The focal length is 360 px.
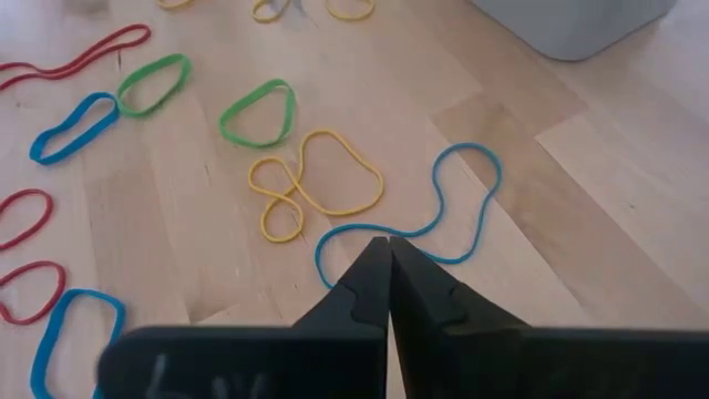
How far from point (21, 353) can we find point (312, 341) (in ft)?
0.83

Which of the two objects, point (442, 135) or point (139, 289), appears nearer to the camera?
point (139, 289)

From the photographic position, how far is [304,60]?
287 mm

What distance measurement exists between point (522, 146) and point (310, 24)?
0.20m

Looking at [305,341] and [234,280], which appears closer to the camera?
[305,341]

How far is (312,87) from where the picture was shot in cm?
27.2

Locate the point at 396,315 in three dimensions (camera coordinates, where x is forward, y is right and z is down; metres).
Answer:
(0.091, 0.011, 0.029)

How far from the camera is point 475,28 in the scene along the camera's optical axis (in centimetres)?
28.5

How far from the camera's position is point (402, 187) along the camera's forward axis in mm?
222

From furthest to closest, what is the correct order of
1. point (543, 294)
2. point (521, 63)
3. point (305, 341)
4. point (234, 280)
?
point (521, 63), point (234, 280), point (543, 294), point (305, 341)

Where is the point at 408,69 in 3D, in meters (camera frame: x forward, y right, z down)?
(0.271, 0.041, -0.099)

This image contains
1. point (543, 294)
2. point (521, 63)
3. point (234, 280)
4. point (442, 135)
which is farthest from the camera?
point (521, 63)

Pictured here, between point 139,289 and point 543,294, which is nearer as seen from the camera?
point 543,294

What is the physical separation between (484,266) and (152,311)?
186 mm

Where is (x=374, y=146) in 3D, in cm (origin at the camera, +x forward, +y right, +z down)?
(24.0, 1.4, -3.6)

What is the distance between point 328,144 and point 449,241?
0.336 ft

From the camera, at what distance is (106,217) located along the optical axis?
235mm

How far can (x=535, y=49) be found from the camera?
0.26 meters

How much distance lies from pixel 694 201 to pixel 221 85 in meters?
0.32

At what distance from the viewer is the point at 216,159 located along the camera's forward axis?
249mm

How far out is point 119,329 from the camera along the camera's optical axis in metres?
0.20

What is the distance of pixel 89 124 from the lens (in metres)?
0.28

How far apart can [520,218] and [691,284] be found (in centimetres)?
8.5
